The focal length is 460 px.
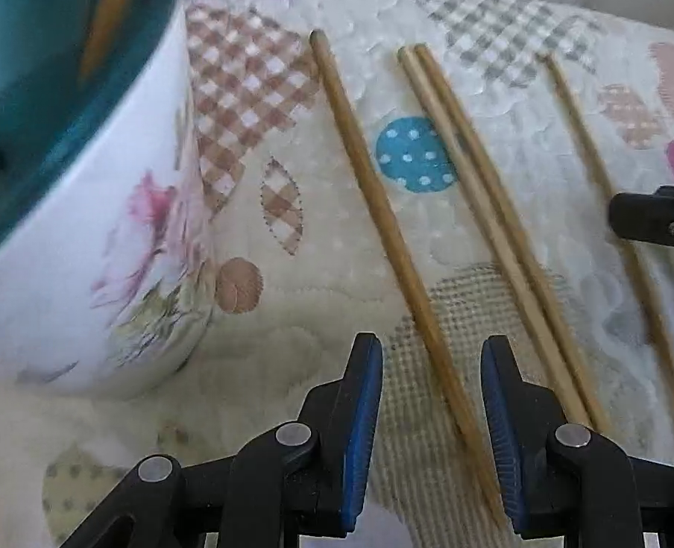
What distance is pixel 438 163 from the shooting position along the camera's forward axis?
7.61 inches

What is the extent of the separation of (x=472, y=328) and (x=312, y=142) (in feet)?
0.338

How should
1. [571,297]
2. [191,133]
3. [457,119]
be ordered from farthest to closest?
[457,119]
[571,297]
[191,133]

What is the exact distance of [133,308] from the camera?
0.095 m

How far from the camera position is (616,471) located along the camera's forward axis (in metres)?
0.063

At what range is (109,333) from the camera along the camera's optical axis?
92 millimetres

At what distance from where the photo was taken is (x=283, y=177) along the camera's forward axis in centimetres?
18.8

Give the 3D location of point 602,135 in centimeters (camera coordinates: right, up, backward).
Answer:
(13.9, 7.4, -20.7)

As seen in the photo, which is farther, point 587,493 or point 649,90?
point 649,90

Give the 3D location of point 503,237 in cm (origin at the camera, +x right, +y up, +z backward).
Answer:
(6.8, 1.5, -18.0)

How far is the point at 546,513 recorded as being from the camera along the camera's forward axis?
0.209ft

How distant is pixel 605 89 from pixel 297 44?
17.9 cm

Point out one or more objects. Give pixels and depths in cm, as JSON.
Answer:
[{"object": "quilted cloth", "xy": [316, 276], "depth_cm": 17.1}, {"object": "single chopstick", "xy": [394, 239], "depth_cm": 17.6}]

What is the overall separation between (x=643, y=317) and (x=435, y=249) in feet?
0.324

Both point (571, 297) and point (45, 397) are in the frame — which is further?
point (571, 297)

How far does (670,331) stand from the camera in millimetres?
164

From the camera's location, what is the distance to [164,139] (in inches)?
3.13

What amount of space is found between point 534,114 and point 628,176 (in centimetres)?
6.0
